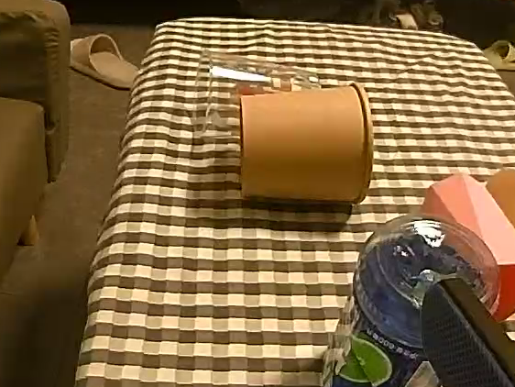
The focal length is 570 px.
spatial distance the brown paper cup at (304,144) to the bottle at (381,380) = 169 mm
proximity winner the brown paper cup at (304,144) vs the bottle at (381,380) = the bottle
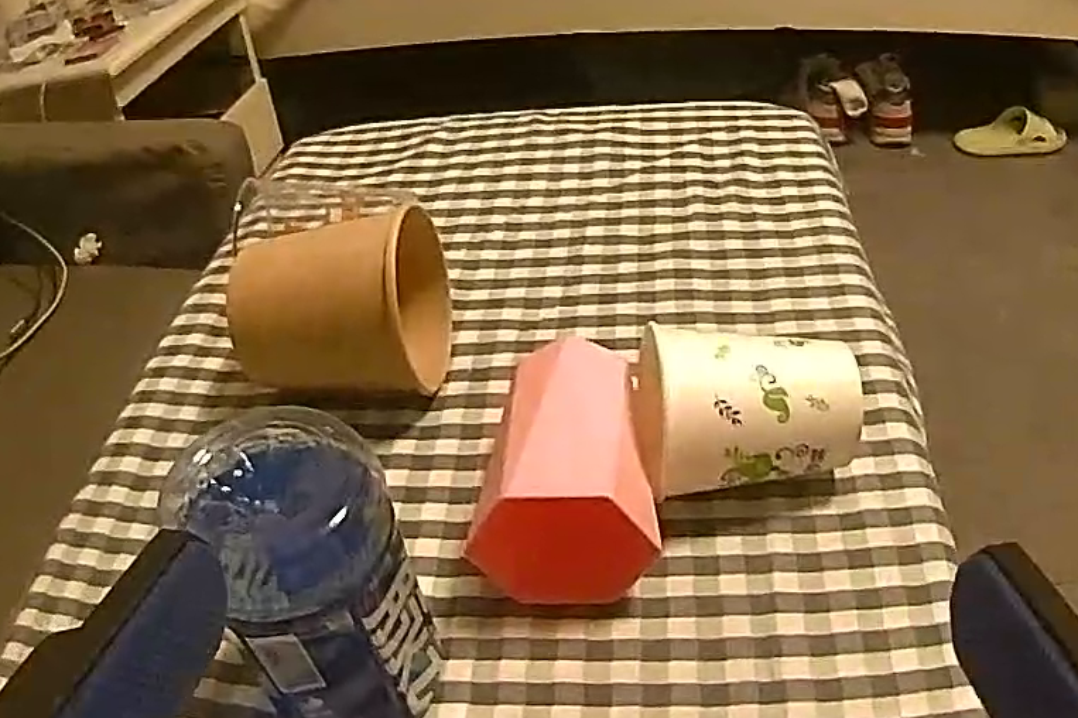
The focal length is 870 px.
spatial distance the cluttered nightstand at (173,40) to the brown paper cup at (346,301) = 1075 mm
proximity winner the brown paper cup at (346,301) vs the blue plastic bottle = the blue plastic bottle
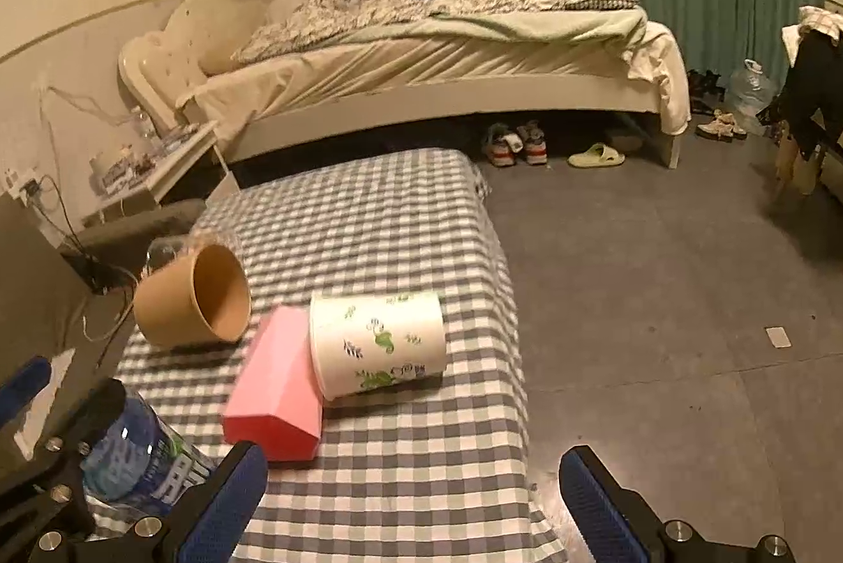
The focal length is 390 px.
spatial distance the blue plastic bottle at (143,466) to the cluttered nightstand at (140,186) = 1110 mm
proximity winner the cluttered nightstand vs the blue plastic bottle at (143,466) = the blue plastic bottle
